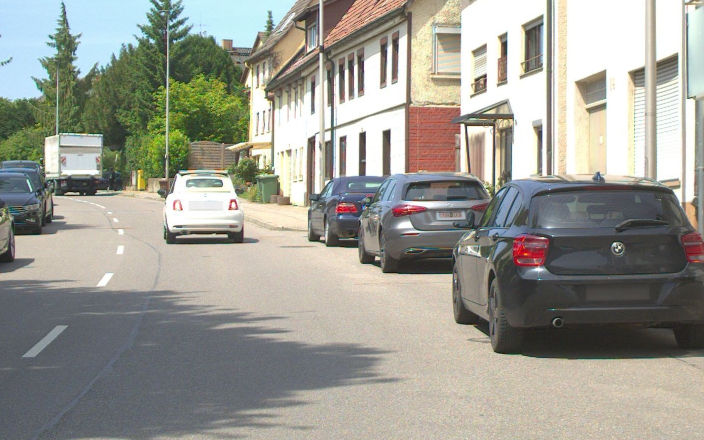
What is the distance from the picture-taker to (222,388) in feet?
40.2

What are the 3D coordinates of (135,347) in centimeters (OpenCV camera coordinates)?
(-190, 111, 1522)

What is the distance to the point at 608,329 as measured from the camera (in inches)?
550

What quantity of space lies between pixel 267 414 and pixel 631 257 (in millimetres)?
3817

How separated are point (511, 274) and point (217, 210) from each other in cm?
2194

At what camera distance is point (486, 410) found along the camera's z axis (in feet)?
36.2

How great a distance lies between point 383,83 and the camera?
1916 inches

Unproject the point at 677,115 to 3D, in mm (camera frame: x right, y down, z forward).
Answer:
(4987, -1596, 26528)

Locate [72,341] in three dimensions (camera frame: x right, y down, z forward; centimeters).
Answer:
(-255, 110, 1578)

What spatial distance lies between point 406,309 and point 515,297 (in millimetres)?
4797

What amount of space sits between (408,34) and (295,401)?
34.7 meters

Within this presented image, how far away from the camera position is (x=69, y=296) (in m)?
21.4

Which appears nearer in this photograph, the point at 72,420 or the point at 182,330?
the point at 72,420

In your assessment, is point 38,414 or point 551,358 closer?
point 38,414

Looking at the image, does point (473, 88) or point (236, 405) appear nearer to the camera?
point (236, 405)

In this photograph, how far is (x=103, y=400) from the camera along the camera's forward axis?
11.7 metres

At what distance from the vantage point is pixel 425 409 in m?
11.1

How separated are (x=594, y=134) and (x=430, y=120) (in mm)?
12092

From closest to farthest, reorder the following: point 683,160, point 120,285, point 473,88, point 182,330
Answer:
point 182,330 < point 120,285 < point 683,160 < point 473,88

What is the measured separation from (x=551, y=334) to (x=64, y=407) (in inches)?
169

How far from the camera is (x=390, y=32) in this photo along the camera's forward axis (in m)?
47.1

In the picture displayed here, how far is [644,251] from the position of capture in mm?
13406

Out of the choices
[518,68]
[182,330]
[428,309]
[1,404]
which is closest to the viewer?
[1,404]
